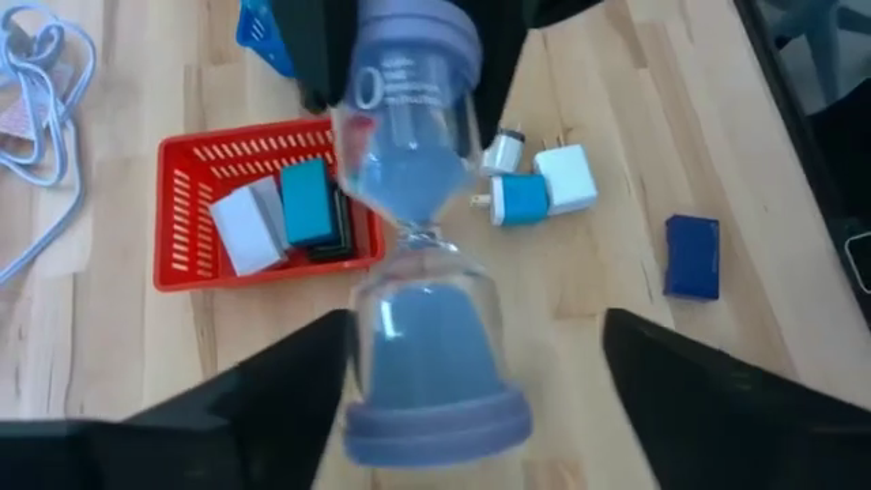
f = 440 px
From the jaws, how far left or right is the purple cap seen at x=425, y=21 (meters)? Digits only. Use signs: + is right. -0.013
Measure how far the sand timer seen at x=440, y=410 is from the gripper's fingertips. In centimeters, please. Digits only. 3.0
